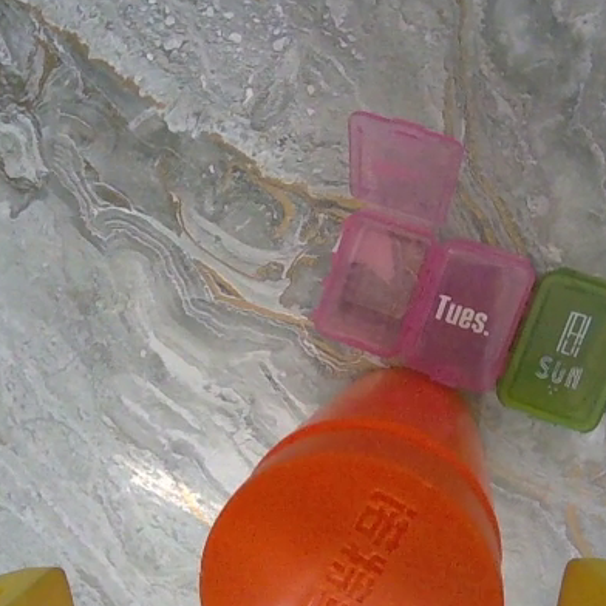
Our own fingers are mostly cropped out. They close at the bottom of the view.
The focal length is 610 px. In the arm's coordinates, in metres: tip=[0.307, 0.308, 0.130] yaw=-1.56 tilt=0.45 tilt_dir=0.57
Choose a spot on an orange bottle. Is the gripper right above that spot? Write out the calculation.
Orange bottle: pixel (354, 588)
Where the gripper would land: (335, 558)
Offset right in the picture ≈ 0.003 m
Offset up in the picture ≈ -0.005 m
Picture right, in the arm's axes = (cos(yaw), sin(yaw)) = (cos(-1.56), sin(-1.56)) = (0.011, -1.000)
Picture up, in the arm's axes = (-sin(yaw), cos(yaw)) = (1.000, 0.011)
Move = offset right * picture right + offset up * picture up = 0.003 * (0.011, -1.000) + (-0.005) * (1.000, 0.011) = (-0.005, -0.003) m
New position = tip + move = (0.307, 0.308) + (-0.005, -0.003) = (0.302, 0.305) m
Length of the move = sqrt((-0.005)^2 + (-0.003)^2) = 0.006 m
Lined up (within 0.02 m)? 0.006 < 0.02, so yes
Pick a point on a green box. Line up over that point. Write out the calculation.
Green box: pixel (580, 328)
Where the gripper would land: (335, 558)
Offset right in the picture ≈ 0.052 m
Offset up in the picture ≈ 0.038 m
Picture right, in the arm's axes = (cos(yaw), sin(yaw)) = (cos(-1.56), sin(-1.56)) = (0.011, -1.000)
Picture up, in the arm's axes = (-sin(yaw), cos(yaw)) = (1.000, 0.011)
Move = offset right * picture right + offset up * picture up = 0.052 * (0.011, -1.000) + 0.038 * (1.000, 0.011) = (0.039, -0.052) m
New position = tip + move = (0.307, 0.308) + (0.039, -0.052) = (0.346, 0.256) m
Length of the move = sqrt(0.039^2 + (-0.052)^2) = 0.065 m
Lined up before moving (within 0.02 m)? 0.065 >= 0.02, so no
